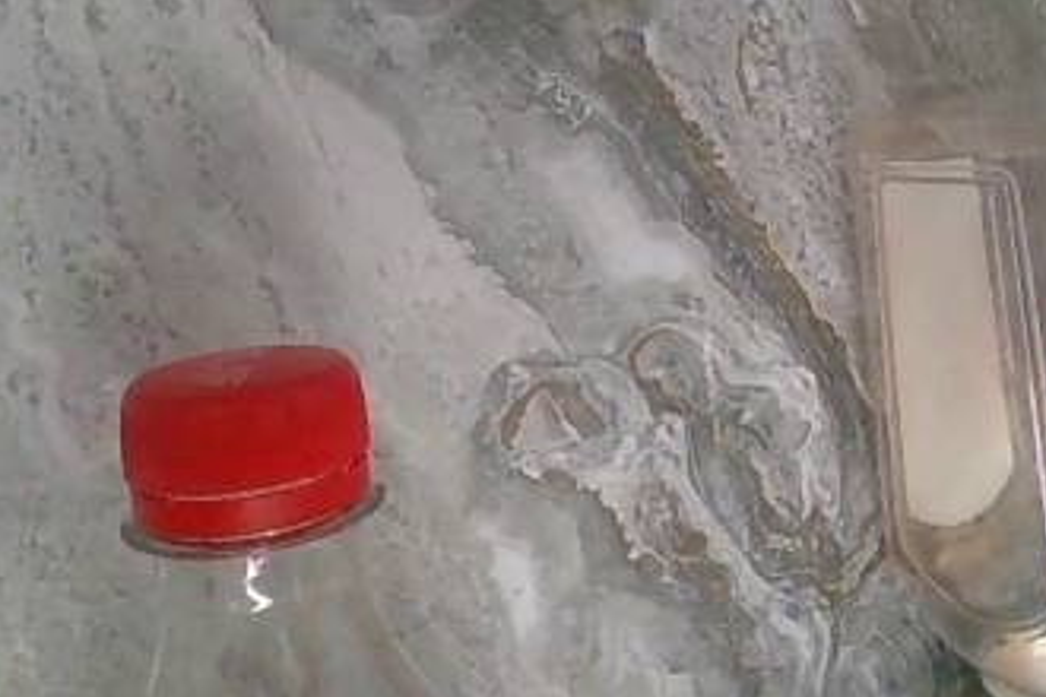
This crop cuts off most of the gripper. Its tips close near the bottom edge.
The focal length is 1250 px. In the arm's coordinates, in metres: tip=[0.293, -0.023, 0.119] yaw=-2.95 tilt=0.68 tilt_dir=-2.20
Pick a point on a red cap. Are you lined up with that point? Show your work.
Red cap: pixel (248, 441)
Spot straight below the gripper: (295, 499)
Offset right in the picture ~ -0.006 m
Offset up in the picture ~ 0.007 m
Picture right, in the arm's axes = (cos(yaw), sin(yaw)) = (cos(-2.95), sin(-2.95)) = (-0.982, -0.190)
Picture up, in the arm's axes = (-sin(yaw), cos(yaw)) = (0.190, -0.982)
Move = offset right * picture right + offset up * picture up = -0.006 * (-0.982, -0.190) + 0.007 * (0.190, -0.982) = (0.007, -0.006) m
Target = tip + move = (0.293, -0.023) + (0.007, -0.006) = (0.300, -0.029) m
Length of the move = sqrt(0.007**2 + (-0.006)**2) = 0.009 m
Lined up (within 0.02 m)? 0.009 < 0.02, so yes
